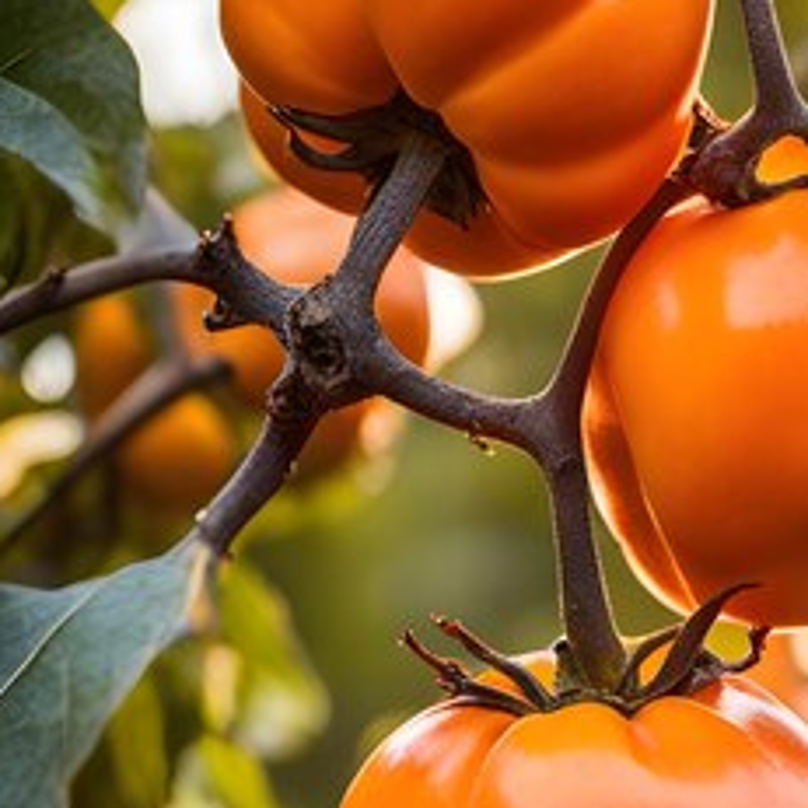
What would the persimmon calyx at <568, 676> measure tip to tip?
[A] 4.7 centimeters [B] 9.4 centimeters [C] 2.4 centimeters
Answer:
[A]
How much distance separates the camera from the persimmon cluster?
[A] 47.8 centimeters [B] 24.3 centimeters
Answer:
[A]
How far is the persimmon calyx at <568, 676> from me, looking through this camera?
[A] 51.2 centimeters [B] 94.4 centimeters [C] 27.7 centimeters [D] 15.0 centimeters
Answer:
[A]
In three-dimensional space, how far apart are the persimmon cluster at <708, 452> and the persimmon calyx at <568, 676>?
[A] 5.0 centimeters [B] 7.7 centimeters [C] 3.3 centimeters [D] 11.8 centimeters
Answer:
[A]
